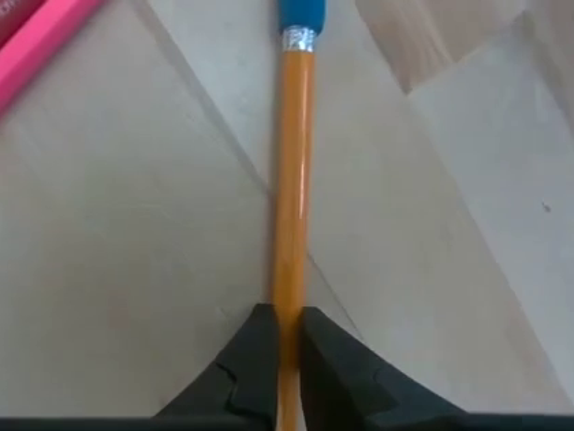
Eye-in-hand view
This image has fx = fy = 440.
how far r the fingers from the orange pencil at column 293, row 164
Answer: Approx. 41 mm
